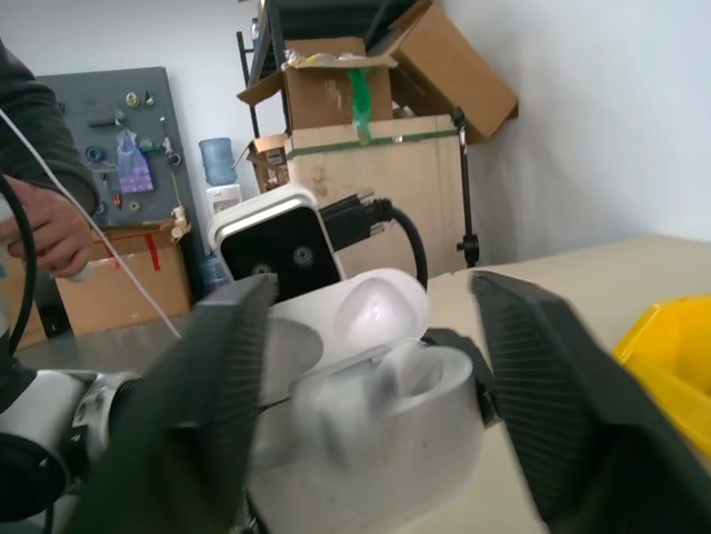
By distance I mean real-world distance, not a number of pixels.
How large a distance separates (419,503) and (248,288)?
0.06m

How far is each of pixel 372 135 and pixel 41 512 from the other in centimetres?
98.1

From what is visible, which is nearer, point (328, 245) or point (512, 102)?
point (328, 245)

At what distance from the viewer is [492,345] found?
0.09 metres

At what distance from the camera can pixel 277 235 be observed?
0.16 meters

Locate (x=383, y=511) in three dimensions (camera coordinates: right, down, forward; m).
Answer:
(0.008, 0.056, 0.100)

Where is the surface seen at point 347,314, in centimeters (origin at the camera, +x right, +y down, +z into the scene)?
(-0.1, 1.5, 13.6)

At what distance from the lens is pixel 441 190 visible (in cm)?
114.1

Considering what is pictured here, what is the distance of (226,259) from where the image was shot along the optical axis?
0.17 meters

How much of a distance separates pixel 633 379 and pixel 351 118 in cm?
109.5

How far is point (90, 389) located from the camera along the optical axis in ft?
0.87

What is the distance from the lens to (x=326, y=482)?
0.10 metres

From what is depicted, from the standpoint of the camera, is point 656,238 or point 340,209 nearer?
point 340,209

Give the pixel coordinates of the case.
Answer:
[372,417]

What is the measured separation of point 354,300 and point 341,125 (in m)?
1.02

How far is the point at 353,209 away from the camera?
0.19 m

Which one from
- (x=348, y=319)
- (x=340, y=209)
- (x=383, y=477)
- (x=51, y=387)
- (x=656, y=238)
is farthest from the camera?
(x=656, y=238)

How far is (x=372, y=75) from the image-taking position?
3.515ft
